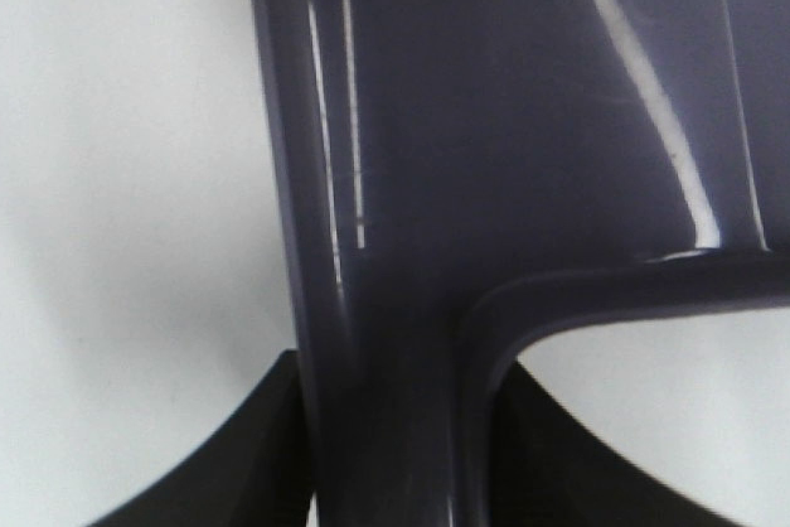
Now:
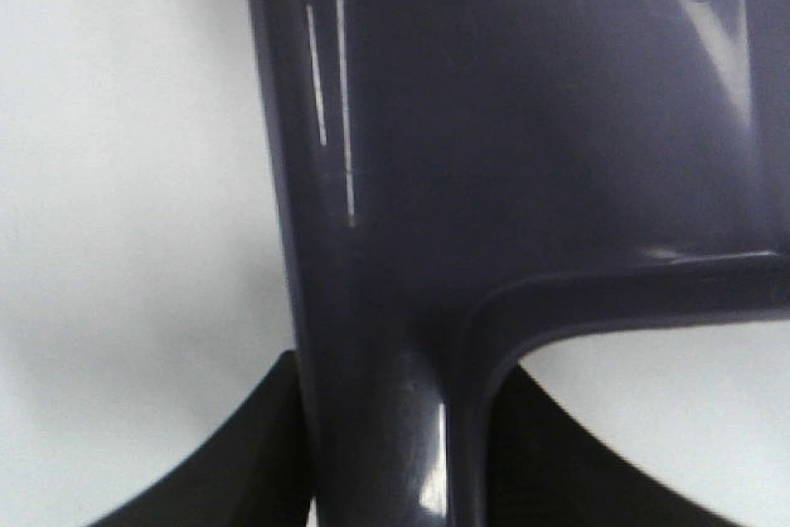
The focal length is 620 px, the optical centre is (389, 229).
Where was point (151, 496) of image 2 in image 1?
on the gripper
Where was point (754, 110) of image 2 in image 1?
out of view
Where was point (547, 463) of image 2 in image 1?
on the gripper
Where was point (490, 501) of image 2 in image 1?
on the gripper
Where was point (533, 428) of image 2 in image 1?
on the gripper
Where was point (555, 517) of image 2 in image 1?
on the gripper
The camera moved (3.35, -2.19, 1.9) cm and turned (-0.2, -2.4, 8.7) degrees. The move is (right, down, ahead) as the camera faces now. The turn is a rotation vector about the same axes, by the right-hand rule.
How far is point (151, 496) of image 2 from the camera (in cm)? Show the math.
In image 1: it moves with the camera, so can't triangulate
Depth by eye ≈ 7.2 cm
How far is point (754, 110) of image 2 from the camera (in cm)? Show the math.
In image 1: out of view, so can't triangulate
Depth by eye ≈ 12.9 cm
